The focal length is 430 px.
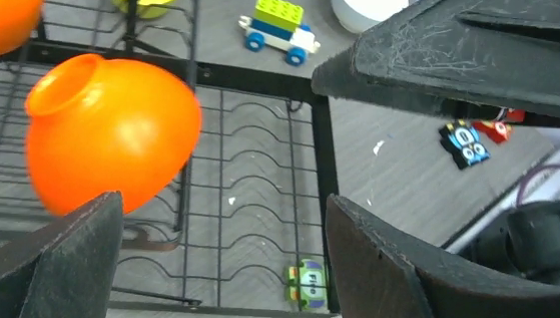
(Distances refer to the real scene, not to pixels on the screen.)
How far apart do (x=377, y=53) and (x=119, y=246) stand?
0.339 feet

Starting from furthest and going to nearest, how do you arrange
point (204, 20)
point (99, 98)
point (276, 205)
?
point (204, 20) > point (276, 205) > point (99, 98)

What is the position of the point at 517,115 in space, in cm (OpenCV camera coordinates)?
(10.3, -1.9, 20.2)

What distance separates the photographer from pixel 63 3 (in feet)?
1.848

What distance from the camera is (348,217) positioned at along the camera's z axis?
123 millimetres

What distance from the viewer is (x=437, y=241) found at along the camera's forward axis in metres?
0.596

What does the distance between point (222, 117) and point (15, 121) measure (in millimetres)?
244

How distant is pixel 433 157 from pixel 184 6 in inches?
16.84

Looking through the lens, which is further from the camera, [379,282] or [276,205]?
[276,205]

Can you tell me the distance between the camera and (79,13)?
566 millimetres

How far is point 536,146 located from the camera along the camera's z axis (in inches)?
28.99

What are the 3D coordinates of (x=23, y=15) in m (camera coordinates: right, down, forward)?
(-0.177, -0.099, 0.278)

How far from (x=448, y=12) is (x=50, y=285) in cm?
13.3

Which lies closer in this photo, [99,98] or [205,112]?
[99,98]

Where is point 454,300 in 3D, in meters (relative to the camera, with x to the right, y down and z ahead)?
(0.026, 0.021, 0.069)

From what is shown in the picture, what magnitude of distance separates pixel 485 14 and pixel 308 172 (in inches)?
17.02

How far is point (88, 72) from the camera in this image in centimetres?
22.0

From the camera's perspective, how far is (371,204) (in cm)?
58.9

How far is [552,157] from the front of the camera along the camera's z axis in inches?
29.00

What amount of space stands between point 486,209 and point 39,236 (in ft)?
2.142

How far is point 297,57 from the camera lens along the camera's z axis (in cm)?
64.0

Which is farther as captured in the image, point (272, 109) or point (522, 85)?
point (272, 109)

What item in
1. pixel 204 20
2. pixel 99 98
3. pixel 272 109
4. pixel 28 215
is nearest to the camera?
pixel 99 98
